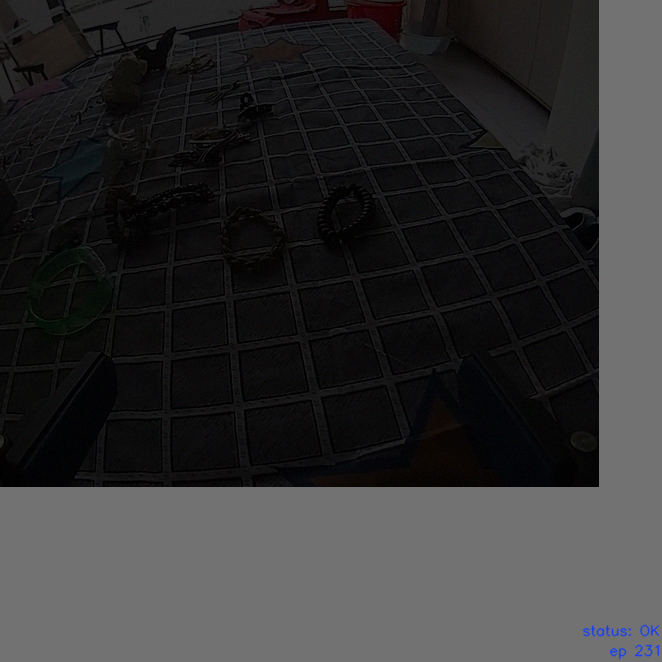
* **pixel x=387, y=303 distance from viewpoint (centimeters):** 25.5
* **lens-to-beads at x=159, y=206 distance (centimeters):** 32.0
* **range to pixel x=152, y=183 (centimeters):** 36.9
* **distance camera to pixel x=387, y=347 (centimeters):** 23.3
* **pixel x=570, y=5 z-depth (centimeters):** 104.3
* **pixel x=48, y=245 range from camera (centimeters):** 32.0
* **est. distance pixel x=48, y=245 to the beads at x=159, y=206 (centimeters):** 11.9
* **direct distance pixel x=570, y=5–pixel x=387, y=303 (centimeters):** 153.2
